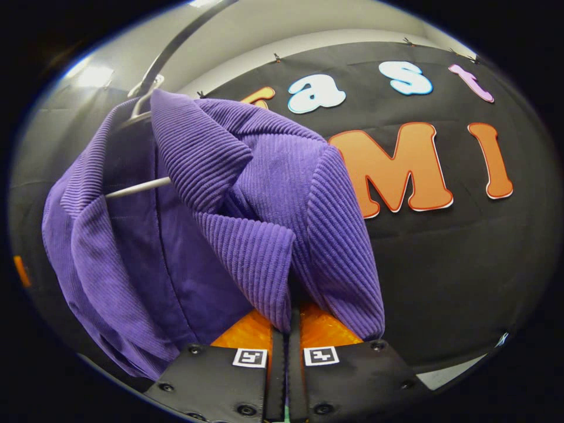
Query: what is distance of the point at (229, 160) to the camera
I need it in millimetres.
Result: roughly 102 millimetres
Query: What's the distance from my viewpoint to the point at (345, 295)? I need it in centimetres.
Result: roughly 9.7 centimetres
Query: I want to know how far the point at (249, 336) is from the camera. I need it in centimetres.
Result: roughly 7.9 centimetres
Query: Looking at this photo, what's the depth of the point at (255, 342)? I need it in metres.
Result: roughly 0.073 metres
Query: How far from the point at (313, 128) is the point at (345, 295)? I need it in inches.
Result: roughly 27.1 inches
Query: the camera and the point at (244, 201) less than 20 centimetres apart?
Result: yes
